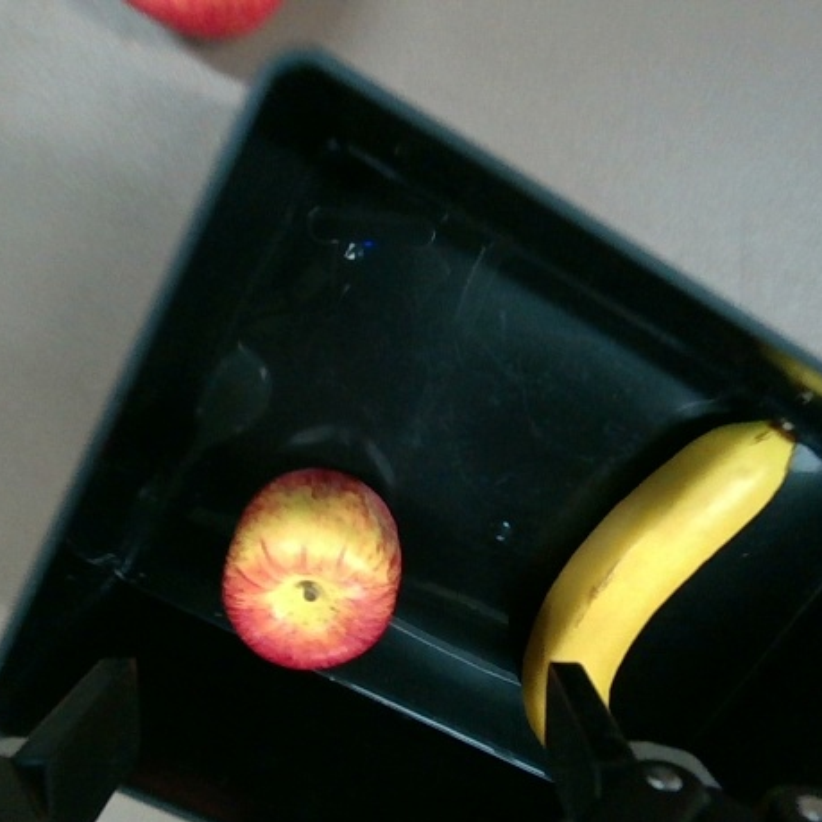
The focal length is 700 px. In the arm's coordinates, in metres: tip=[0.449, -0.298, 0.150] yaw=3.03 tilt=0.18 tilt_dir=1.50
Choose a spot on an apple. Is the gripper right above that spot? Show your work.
Apple: at (310, 582)
Going straight down, the gripper lands at: (355, 539)
Gap right in the image ~ -0.016 m
Gap up in the image ~ -0.016 m
Image right, in the arm's axes = (cos(yaw), sin(yaw)) = (cos(3.03), sin(3.03)) = (-0.994, 0.111)
Image up, in the arm's axes = (-sin(yaw), cos(yaw)) = (-0.111, -0.994)
Move = gap right * image right + gap up * image up = -0.016 * (-0.994, 0.111) + (-0.016) * (-0.111, -0.994) = (0.018, 0.014) m
Goal = tip + move = (0.449, -0.298) + (0.018, 0.014) = (0.467, -0.284) m
Distance to move = sqrt(0.018**2 + 0.014**2) = 0.023 m
Lined up (within 0.02 m)? 0.023 >= 0.02, so no
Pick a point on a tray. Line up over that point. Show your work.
Tray: at (385, 312)
Going straight down, the gripper lands at: (355, 539)
Gap right in the image ~ 0.014 m
Gap up in the image ~ 0.077 m
Image right, in the arm's axes = (cos(yaw), sin(yaw)) = (cos(3.03), sin(3.03)) = (-0.994, 0.111)
Image up, in the arm's axes = (-sin(yaw), cos(yaw)) = (-0.111, -0.994)
Move = gap right * image right + gap up * image up = 0.014 * (-0.994, 0.111) + 0.077 * (-0.111, -0.994) = (-0.022, -0.075) m
Goal = tip + move = (0.449, -0.298) + (-0.022, -0.075) = (0.427, -0.373) m
Distance to move = sqrt((-0.022)**2 + (-0.075)**2) = 0.078 m
Lined up to begin with (within 0.02 m)? 0.078 >= 0.02, so no
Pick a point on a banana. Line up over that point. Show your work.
Banana: at (699, 500)
Going straight down, the gripper lands at: (355, 539)
Gap right in the image ~ 0.139 m
Gap up in the image ~ 0.002 m
Image right, in the arm's axes = (cos(yaw), sin(yaw)) = (cos(3.03), sin(3.03)) = (-0.994, 0.111)
Image up, in the arm's axes = (-sin(yaw), cos(yaw)) = (-0.111, -0.994)
Move = gap right * image right + gap up * image up = 0.139 * (-0.994, 0.111) + 0.002 * (-0.111, -0.994) = (-0.138, 0.013) m
Goal = tip + move = (0.449, -0.298) + (-0.138, 0.013) = (0.311, -0.285) m
Distance to move = sqrt((-0.138)**2 + 0.013**2) = 0.139 m
Lined up to begin with (within 0.02 m)? 0.139 >= 0.02, so no
